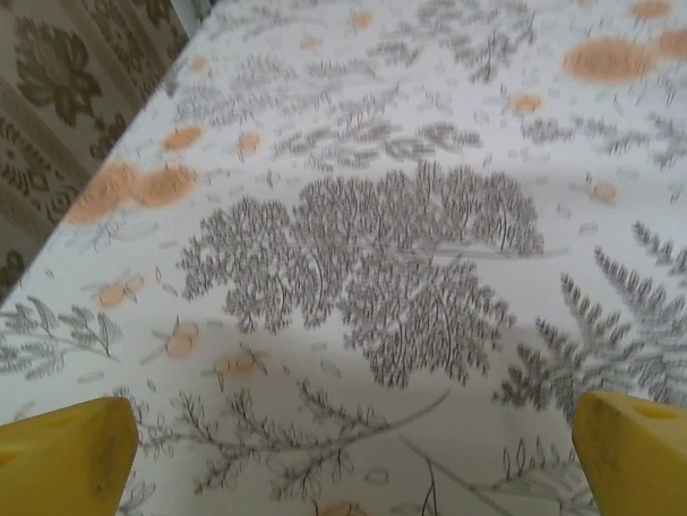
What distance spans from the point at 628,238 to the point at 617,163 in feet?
0.133

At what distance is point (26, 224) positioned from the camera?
0.290 metres

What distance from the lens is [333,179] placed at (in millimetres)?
214

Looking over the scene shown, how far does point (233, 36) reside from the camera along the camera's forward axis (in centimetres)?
32.3

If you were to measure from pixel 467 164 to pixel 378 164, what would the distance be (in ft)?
0.138

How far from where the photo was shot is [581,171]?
0.616 ft

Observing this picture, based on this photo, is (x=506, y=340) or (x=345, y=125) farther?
(x=345, y=125)

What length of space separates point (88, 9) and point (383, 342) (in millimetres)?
344

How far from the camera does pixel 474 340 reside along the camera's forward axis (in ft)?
0.505

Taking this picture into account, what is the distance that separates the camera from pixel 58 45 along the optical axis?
1.003 ft

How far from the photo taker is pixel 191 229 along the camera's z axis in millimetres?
213

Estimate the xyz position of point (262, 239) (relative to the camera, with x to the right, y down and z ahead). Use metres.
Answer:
(-0.037, -0.009, 0.201)

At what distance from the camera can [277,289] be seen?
18.3 cm

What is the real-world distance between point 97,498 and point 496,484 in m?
0.103

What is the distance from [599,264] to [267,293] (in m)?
0.128

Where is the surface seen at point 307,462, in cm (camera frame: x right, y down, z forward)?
(-1.2, 6.6, 14.1)

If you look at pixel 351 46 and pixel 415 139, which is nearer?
pixel 415 139

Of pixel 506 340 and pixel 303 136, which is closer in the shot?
pixel 506 340

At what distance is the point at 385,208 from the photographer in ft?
0.647

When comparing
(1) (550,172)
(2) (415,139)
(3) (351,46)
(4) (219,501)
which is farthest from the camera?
(3) (351,46)

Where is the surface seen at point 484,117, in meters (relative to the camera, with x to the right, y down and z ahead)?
(0.071, -0.071, 0.220)

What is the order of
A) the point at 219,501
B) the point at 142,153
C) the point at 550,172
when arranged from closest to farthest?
the point at 219,501, the point at 550,172, the point at 142,153
